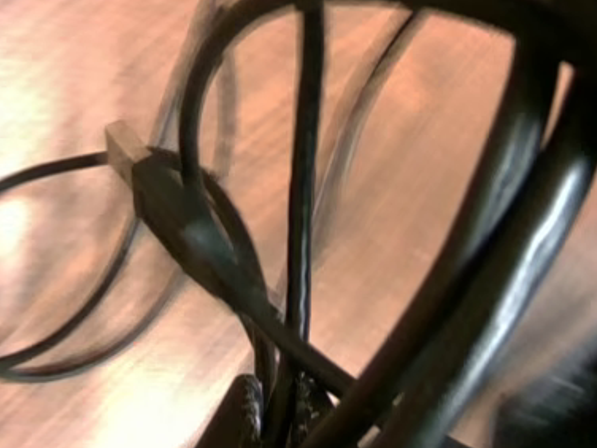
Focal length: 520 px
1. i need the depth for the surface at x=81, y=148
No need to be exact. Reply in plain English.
The distance between the lens and the surface at x=81, y=148 is 21 centimeters.
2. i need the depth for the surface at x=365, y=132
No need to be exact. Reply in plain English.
The distance between the lens and the surface at x=365, y=132 is 31 centimeters.
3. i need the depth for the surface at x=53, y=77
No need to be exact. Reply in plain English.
The distance between the lens and the surface at x=53, y=77 is 21 centimeters.
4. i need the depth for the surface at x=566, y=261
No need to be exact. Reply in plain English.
The distance between the lens and the surface at x=566, y=261 is 42 centimeters.
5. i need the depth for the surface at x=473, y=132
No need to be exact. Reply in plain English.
The distance between the lens and the surface at x=473, y=132 is 36 centimeters.
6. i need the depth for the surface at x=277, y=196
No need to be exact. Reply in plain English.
The distance between the lens and the surface at x=277, y=196 is 27 centimeters.
